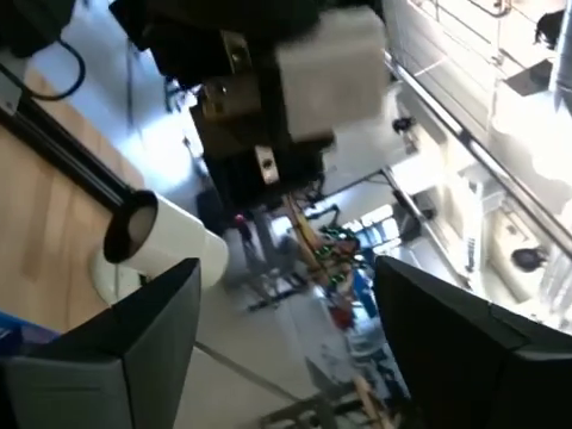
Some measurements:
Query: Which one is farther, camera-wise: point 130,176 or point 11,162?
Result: In terms of distance to the camera, between point 130,176 and point 11,162 the larger belongs to point 130,176.
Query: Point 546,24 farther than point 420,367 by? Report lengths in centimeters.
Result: From the camera, point 546,24 is more distant than point 420,367 by 254.8 centimeters.
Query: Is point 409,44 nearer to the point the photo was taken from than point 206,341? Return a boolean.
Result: false
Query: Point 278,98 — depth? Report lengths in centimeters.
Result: Point 278,98 sits 10.7 centimeters from the camera.
